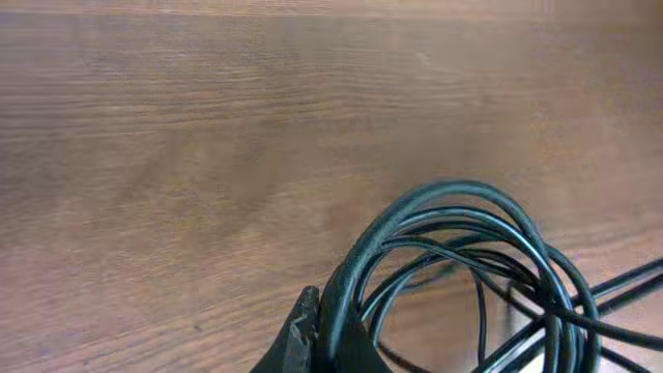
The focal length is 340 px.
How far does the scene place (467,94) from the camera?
338 mm

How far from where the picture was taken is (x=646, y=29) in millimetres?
458

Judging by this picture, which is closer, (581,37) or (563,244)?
(563,244)

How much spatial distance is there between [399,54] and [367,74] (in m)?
0.045

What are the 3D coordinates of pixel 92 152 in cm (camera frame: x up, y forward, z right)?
(2.4, 23.3, -16.8)

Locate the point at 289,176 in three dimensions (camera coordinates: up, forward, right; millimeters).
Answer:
(8, 265, -34)

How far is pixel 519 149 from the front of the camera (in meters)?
0.334

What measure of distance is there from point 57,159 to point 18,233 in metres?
0.052

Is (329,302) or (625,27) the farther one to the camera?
(625,27)

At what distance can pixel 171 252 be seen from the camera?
0.228m

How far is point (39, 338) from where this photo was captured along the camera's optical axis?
0.196 metres

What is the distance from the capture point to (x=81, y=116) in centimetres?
23.8

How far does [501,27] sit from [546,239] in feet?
0.798

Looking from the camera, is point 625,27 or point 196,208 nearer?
point 196,208

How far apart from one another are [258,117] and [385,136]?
111 mm

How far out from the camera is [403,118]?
309mm

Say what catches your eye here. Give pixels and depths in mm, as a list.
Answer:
- brown wooden desk (207, 123): 261 mm

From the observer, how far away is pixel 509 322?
277mm
